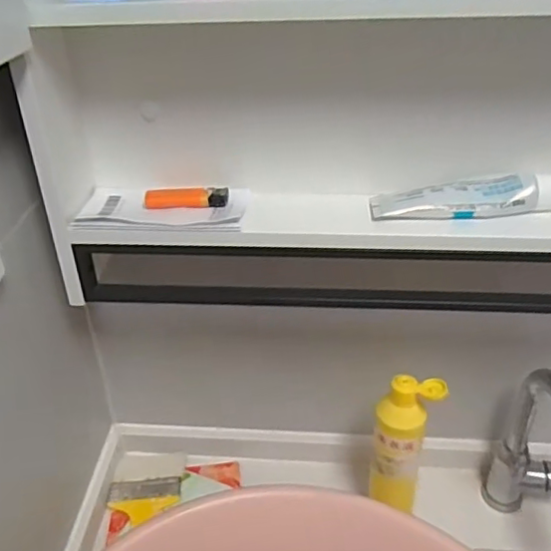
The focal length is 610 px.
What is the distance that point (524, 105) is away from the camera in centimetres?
77.1

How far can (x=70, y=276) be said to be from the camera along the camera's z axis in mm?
583

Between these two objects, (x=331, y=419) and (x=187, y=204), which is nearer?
(x=187, y=204)

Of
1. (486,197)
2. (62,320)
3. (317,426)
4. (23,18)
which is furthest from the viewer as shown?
(317,426)

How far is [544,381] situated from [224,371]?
16.14 inches

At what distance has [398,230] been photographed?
558mm

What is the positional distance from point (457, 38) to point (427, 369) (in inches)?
16.82

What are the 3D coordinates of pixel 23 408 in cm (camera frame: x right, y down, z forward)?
(-25.0, 13.1, 59.2)

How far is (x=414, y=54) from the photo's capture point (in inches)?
31.05

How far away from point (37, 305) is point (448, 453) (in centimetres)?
54.3

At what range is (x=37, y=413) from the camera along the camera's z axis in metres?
0.619

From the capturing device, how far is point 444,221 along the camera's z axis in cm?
55.6

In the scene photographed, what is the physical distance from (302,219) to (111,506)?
1.517ft

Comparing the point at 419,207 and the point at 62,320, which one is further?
the point at 62,320

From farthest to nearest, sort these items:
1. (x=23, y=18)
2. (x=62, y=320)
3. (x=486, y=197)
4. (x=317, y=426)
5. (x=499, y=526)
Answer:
(x=317, y=426) > (x=499, y=526) > (x=62, y=320) > (x=486, y=197) > (x=23, y=18)

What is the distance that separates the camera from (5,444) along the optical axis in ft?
1.822

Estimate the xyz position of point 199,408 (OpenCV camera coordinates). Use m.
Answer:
(-0.106, 0.186, 0.846)

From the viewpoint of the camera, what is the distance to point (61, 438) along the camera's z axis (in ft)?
2.270

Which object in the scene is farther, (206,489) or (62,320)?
(206,489)

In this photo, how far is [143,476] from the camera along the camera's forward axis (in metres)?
0.792

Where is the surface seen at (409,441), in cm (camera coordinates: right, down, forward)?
(14.2, 17.7, 65.1)

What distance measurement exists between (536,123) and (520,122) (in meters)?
0.019

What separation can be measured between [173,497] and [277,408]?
189 mm
